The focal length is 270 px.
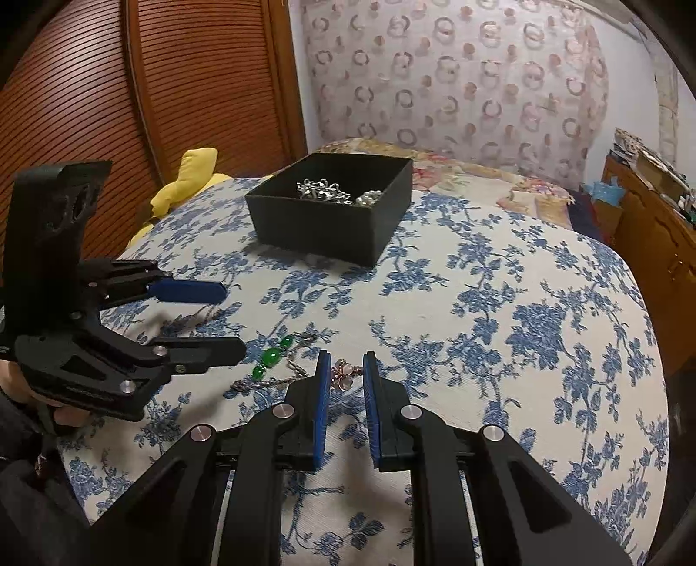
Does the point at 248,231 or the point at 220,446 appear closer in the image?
the point at 220,446

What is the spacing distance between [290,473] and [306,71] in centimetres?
249.7

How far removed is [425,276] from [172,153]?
96.9cm

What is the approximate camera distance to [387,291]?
0.204 m

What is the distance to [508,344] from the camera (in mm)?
157

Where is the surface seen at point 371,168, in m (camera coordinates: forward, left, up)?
(0.283, -0.029, 0.144)

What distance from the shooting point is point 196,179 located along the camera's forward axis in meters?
0.591

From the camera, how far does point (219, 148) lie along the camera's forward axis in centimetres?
88.8

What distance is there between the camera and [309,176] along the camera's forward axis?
30.8cm

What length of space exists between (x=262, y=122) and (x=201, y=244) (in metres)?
1.088

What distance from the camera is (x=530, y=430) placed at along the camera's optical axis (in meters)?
0.115

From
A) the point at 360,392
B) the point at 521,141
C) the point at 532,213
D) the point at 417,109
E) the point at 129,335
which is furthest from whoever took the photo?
the point at 417,109

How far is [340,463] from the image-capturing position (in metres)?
0.121

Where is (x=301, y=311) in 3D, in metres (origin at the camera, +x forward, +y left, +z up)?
(0.199, 0.034, -0.013)

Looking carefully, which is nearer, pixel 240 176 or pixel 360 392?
pixel 360 392

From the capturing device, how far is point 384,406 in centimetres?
8.4

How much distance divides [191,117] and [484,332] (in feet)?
3.594

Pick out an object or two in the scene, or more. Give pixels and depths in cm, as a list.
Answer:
- green stones (270, 357): 17.2 cm
